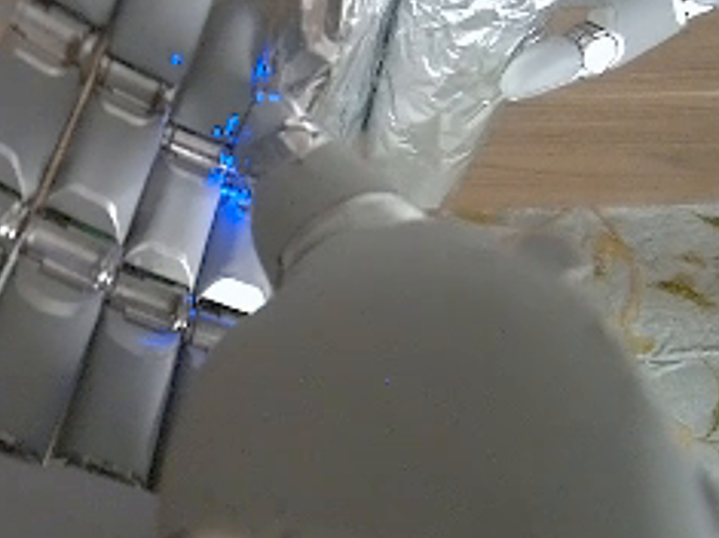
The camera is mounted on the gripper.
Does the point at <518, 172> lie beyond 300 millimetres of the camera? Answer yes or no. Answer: Yes.
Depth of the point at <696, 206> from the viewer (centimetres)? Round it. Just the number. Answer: 83
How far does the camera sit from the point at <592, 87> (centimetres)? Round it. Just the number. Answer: 60
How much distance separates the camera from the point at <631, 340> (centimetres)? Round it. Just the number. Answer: 69
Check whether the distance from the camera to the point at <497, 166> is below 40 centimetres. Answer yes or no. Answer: No.
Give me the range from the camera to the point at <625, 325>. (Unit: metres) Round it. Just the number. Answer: 0.70
